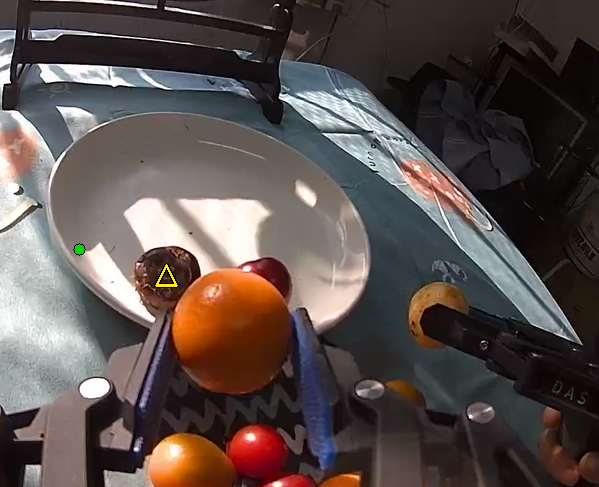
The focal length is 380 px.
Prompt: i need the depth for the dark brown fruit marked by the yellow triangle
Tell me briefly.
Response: It's roughly 22.0 centimetres from the lens.

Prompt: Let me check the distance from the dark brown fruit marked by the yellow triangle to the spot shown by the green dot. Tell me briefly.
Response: The distance is about 6.4 centimetres.

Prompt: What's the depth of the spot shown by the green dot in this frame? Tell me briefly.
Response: The spot shown by the green dot sits about 21.8 centimetres away.

